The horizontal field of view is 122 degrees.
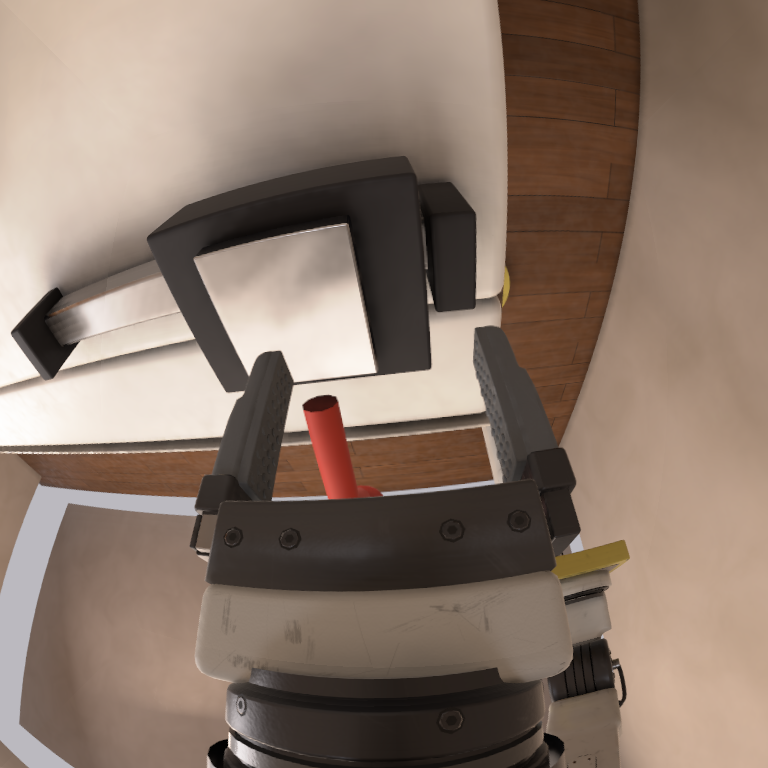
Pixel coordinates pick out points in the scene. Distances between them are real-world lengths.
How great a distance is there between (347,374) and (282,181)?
3.52 inches

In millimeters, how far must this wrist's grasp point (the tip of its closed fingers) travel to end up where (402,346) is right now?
35

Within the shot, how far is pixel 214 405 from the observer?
0.29 m

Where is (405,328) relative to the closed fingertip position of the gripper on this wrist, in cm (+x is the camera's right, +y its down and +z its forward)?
(1.1, -1.4, 2.5)

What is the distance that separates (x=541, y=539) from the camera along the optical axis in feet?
0.19

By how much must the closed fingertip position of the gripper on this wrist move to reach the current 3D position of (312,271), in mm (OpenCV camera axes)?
(-24, -30, -7)

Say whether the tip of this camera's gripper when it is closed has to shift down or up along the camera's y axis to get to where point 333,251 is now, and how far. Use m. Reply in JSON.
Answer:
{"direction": "up", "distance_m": 0.035}

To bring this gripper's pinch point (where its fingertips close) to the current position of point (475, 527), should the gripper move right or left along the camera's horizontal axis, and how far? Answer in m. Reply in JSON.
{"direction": "right", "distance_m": 0.019}

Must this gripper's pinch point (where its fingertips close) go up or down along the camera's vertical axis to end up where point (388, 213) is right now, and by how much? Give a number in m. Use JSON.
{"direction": "up", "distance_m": 0.050}

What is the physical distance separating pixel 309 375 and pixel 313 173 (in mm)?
89

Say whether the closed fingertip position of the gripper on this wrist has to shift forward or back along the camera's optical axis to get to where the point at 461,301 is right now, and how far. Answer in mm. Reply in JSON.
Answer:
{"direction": "forward", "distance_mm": 34}

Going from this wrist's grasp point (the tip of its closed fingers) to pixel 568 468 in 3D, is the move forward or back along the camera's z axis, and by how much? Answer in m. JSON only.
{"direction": "back", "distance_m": 0.053}

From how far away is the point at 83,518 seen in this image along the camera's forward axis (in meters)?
2.67

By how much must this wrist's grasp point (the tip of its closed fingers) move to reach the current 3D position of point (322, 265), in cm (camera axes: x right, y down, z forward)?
(-2.0, -3.1, -0.8)

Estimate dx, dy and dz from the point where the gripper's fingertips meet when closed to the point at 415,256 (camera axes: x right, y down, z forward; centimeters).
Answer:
(1.4, -3.8, 0.1)

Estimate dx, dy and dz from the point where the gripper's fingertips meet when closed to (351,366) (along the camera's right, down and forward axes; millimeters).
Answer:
(-12, 3, 27)

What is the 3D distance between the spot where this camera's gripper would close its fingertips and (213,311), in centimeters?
7.7

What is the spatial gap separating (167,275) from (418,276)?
4.16 inches

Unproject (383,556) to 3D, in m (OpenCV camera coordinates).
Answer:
(0.000, 0.032, 0.061)

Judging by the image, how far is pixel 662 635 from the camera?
810 mm
